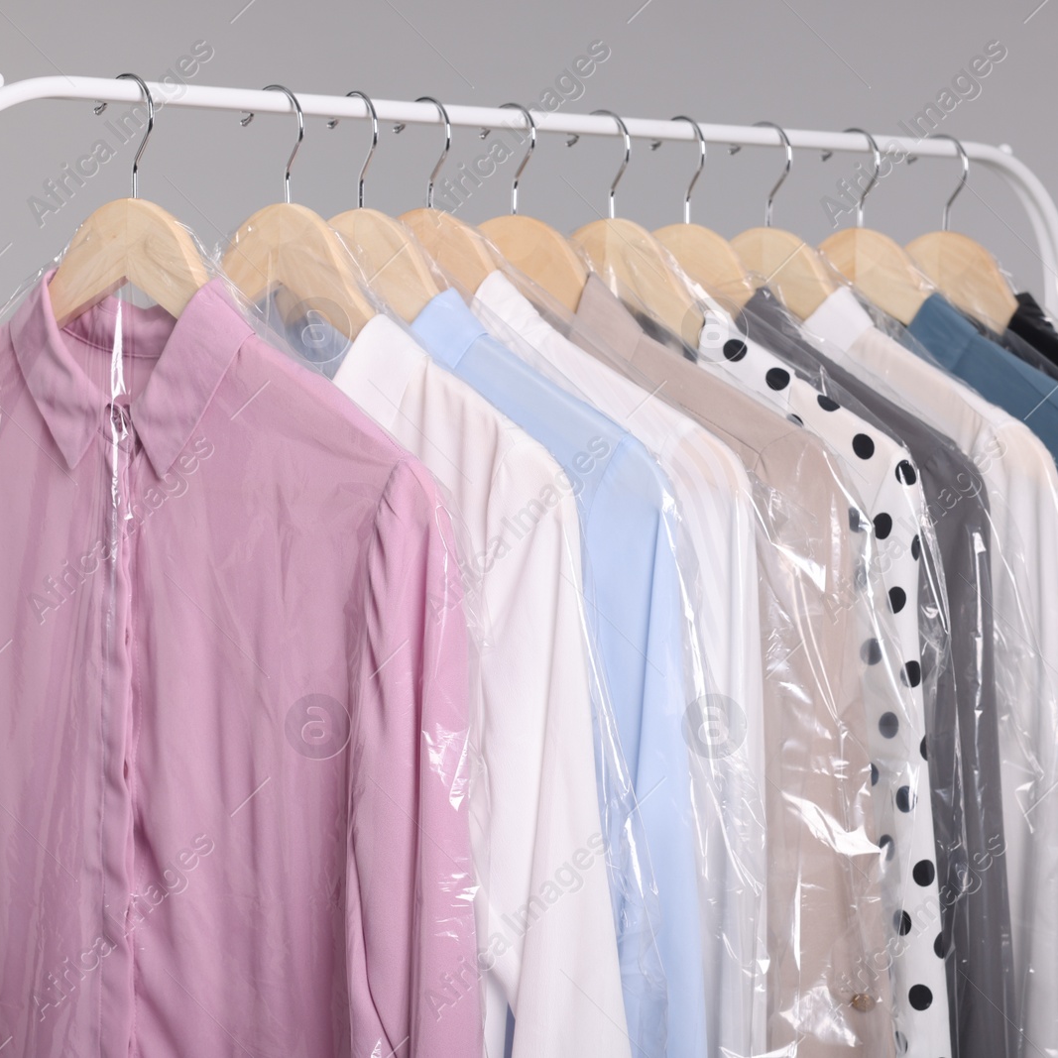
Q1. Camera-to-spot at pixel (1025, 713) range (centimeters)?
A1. roughly 132 cm

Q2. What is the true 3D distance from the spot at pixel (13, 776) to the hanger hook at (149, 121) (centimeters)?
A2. roughly 41 cm

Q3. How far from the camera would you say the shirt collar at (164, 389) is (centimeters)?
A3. roughly 121 cm

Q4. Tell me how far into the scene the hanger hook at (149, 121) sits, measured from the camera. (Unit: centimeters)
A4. roughly 123 cm

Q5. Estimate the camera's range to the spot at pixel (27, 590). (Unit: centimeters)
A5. roughly 125 cm

